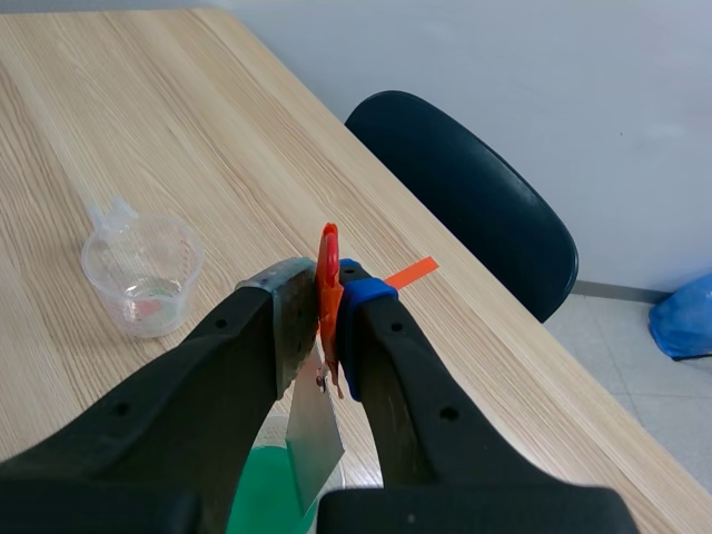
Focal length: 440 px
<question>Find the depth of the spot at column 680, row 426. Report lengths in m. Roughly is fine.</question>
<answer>Around 1.47 metres</answer>
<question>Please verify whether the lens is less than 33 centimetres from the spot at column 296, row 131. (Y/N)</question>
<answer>N</answer>
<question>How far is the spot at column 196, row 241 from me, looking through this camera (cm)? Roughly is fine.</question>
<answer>Around 39 centimetres</answer>
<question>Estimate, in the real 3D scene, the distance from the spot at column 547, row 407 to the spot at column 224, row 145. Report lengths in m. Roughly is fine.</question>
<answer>Around 0.52 metres</answer>
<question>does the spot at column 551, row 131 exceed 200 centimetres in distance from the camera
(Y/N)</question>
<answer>N</answer>
